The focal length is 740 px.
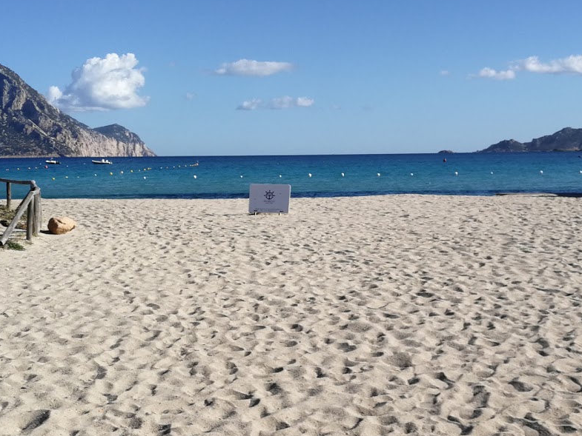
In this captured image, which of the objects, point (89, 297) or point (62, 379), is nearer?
point (62, 379)

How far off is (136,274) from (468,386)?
5.43 meters

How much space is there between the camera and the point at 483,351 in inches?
217

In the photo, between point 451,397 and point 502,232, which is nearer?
point 451,397

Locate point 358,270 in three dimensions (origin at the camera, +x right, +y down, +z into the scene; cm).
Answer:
(84, 65, 914)

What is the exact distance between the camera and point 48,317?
7.01 m

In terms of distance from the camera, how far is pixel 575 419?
4214 millimetres

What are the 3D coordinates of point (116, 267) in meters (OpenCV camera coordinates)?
(-2.28, 0.65, 9.84)

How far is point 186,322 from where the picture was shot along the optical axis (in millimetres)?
6690

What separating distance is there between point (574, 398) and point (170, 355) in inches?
115

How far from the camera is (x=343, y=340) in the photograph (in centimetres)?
593

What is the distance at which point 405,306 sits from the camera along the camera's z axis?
7035 millimetres

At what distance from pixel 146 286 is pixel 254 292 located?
1.34 m

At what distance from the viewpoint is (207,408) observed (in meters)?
4.61

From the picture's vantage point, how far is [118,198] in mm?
30239

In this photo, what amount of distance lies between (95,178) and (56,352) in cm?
5551

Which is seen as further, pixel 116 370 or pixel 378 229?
pixel 378 229

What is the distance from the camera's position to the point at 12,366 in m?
5.52

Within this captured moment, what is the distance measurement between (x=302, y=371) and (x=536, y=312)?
2.56 meters

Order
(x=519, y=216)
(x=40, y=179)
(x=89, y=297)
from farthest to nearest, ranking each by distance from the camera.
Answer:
(x=40, y=179)
(x=519, y=216)
(x=89, y=297)

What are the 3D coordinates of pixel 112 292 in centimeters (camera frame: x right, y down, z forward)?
(-193, 80, 815)

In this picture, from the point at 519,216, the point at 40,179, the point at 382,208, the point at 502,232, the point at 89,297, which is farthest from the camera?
the point at 40,179

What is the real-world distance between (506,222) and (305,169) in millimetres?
65117
